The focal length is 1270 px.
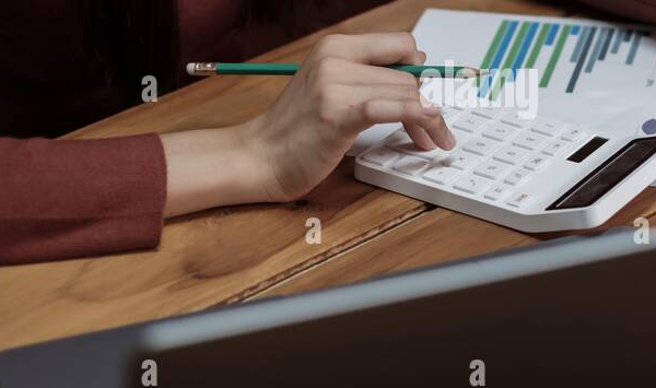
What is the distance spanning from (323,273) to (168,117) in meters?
0.27

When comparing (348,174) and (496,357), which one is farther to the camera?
(348,174)

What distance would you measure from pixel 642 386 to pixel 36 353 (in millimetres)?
442

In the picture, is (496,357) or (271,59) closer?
(496,357)

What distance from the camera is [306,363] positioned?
0.52 meters

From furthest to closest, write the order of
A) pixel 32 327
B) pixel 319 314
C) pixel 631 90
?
pixel 631 90, pixel 32 327, pixel 319 314

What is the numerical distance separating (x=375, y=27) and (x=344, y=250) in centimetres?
35

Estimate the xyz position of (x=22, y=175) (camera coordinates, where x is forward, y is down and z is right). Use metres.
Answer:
(0.96, -0.01, -0.22)

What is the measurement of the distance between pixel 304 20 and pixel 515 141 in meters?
0.45

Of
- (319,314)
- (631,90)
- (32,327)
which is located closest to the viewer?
(319,314)

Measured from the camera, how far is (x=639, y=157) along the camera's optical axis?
922mm

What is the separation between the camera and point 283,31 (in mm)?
1377

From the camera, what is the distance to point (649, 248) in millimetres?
514

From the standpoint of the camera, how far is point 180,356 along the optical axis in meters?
0.50

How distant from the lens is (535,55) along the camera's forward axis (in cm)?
114

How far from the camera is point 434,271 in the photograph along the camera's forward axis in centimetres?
52

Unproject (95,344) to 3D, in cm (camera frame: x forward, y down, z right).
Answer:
(85, 10, -15)

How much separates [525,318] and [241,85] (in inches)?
26.6

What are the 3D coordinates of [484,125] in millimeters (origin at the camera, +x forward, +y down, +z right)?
(1019, -56, 127)

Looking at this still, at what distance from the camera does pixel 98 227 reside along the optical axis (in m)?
0.96

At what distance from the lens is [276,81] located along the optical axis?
3.80ft

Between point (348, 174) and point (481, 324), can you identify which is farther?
point (348, 174)

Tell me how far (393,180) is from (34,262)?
272 millimetres
